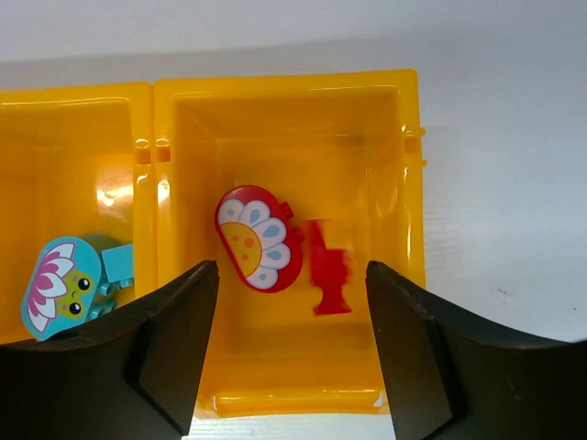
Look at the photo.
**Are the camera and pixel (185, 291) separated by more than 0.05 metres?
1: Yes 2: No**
1

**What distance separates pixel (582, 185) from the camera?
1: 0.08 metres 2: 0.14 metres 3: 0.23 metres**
3

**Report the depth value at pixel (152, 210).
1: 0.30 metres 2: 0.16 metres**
2

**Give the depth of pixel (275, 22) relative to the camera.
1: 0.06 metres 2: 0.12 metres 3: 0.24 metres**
3

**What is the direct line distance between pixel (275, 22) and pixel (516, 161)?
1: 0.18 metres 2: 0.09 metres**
1

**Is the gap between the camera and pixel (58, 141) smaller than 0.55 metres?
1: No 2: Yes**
2

